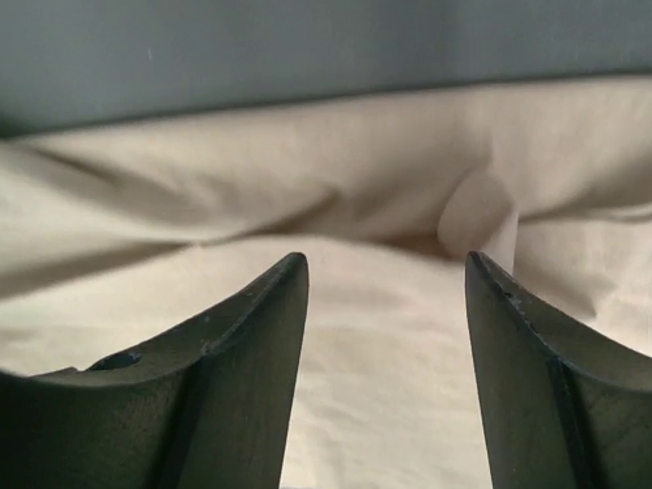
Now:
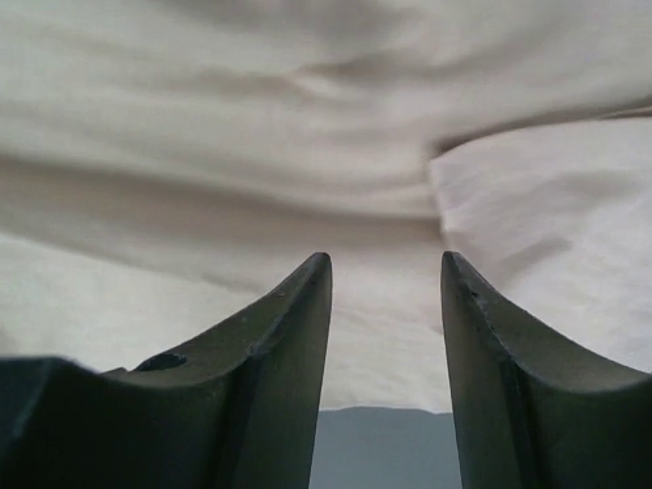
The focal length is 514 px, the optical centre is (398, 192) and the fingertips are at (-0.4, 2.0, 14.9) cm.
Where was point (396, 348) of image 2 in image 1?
[402, 447]
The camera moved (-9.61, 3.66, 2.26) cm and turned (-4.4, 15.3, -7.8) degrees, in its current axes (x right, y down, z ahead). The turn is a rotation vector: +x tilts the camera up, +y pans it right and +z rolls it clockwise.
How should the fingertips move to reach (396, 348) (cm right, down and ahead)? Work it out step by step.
Match in image 1: (402, 447)
Lens distortion: small
With the camera's turn undone = (402, 447) rotated by (4.4, -15.3, 7.8) degrees = (231, 398)
Shift in x = 231 - 396 = -165 px
Pixels from centre = 231 - 398 = -167 px
Depth = (focal length · move right - pixels from centre · move ahead) / shift = (514 · (-9.61) - (-167) · 2.26) / (-165) = (-4939.54 - (-377.42)) / (-165) = -4562.12 / (-165) = 27.6 cm
Right of the camera = (x - centre x) · depth / focal length = (396 - 398) · 27.6 / 514 = -0.1 cm
Down from the camera = (y - centre y) · depth / focal length = (348 - 192) · 27.6 / 514 = 8.4 cm
From the fingertips = (right, down, depth) - fingertips = (-0.1, 8.4, 27.6) - (-0.4, 2.0, 14.9) = (0.3, 6.4, 12.7) cm
If I closed now, would that point be between the fingertips? no
